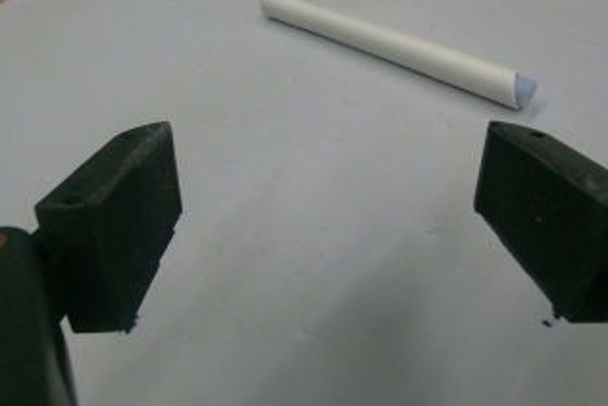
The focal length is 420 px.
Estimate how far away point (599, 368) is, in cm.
10.5
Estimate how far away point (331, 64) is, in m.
0.195
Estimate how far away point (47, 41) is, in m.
0.276
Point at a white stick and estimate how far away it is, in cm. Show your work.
Position in the image: (395, 43)
Opposite edges: (392, 62), (402, 33)
Apparent size = sqrt((402 - 392)^2 + (62 - 33)^2) = 31 px
True size ≈ 1.3 cm
Depth = focal length * true size / apparent size = 420 * 1.3 / 31 = 17.6 cm
